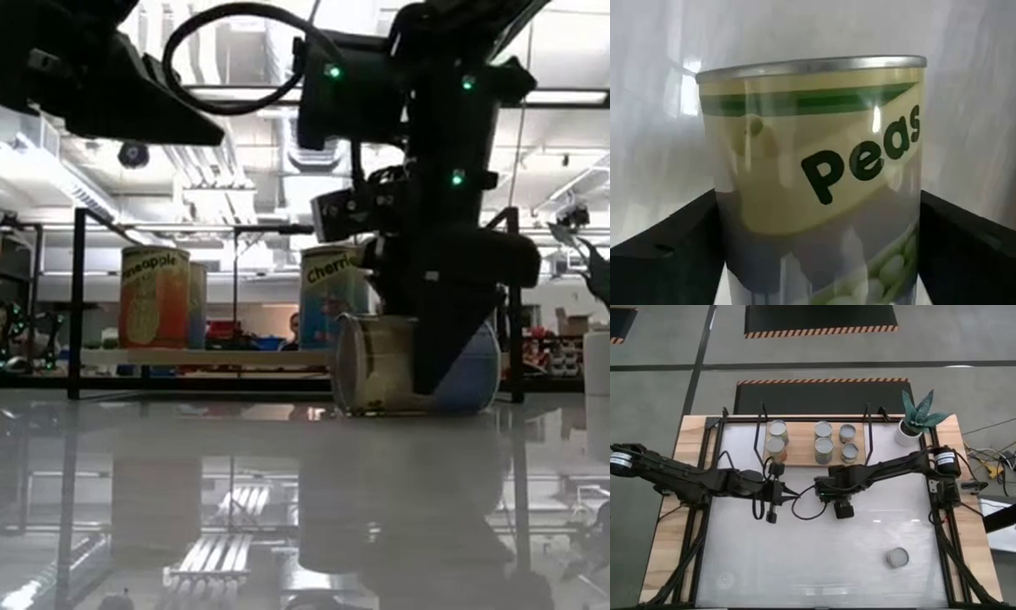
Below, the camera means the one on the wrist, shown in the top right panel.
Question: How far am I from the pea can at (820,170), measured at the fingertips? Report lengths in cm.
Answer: 4.7 centimeters, roughly.

